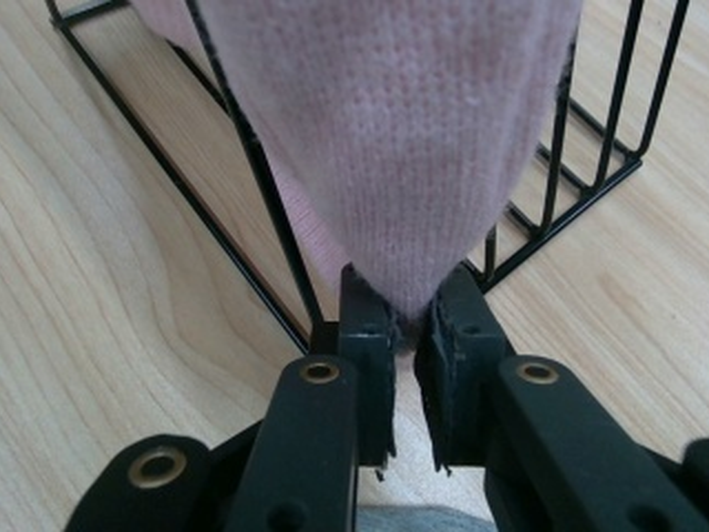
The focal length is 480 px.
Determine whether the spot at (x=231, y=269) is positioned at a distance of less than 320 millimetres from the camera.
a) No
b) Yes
b
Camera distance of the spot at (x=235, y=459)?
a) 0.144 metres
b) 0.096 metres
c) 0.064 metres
c
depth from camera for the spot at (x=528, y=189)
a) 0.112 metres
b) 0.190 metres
b
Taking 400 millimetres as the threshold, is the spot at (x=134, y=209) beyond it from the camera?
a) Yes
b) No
b
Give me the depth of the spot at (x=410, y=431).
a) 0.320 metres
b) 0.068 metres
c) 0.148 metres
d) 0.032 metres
c
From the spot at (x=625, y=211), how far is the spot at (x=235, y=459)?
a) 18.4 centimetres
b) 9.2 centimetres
a
